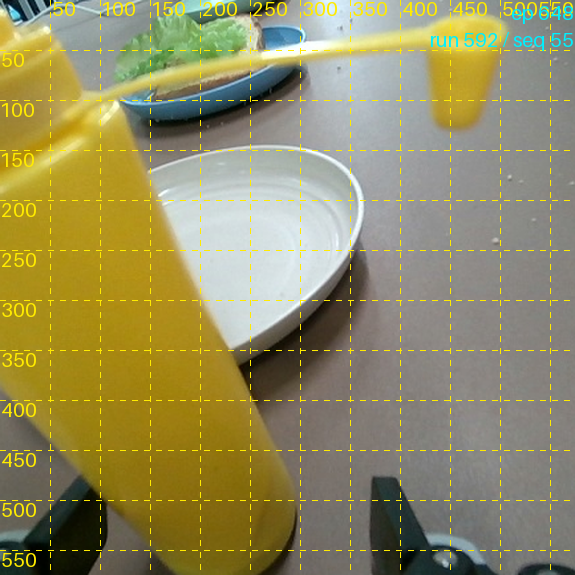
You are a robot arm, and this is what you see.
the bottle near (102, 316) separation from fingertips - 3.8 in
